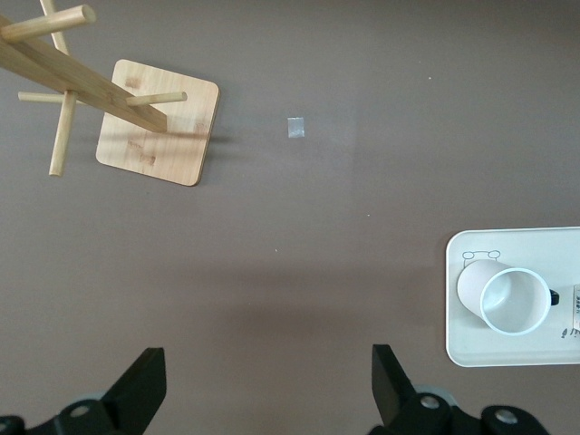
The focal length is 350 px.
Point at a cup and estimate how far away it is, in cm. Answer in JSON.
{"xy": [508, 296], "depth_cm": 55.1}
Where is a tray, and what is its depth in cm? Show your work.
Pixel: (548, 251)
Opposite edges: (512, 229), (512, 364)
Apparent size = 364 - 229 = 135 px
Real size ≈ 21.7 cm
Distance from the camera = focal length × real size / apparent size = 350 × 21.7 / 135 = 56.3 cm
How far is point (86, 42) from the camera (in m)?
0.53
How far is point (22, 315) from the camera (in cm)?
55.5
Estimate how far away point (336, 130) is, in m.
0.53
